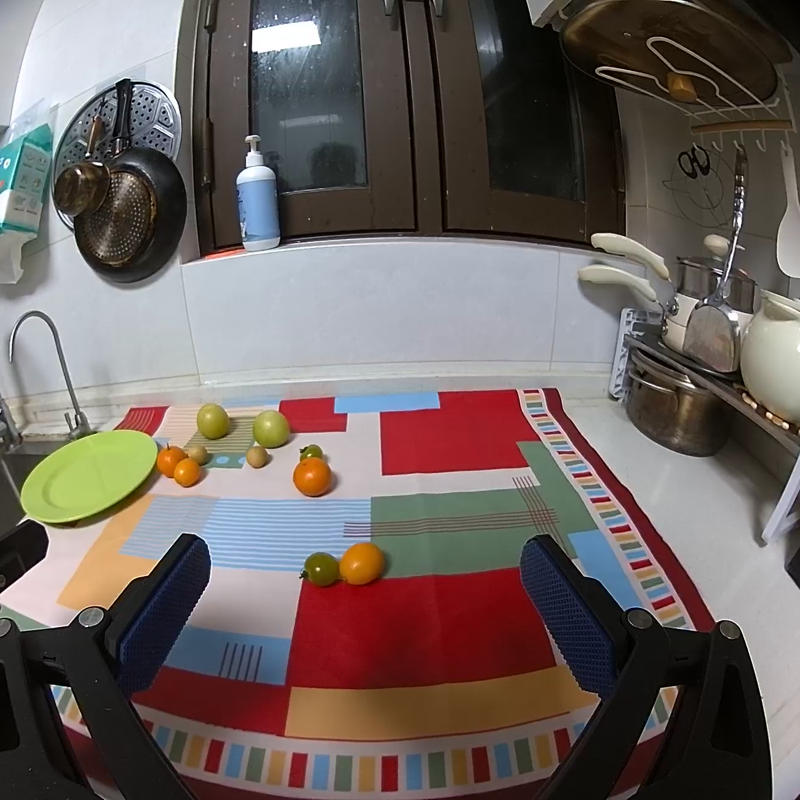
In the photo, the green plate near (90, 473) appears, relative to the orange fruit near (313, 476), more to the left.
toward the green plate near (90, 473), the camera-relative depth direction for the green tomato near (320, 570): farther
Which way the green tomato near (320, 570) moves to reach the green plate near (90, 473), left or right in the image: left.
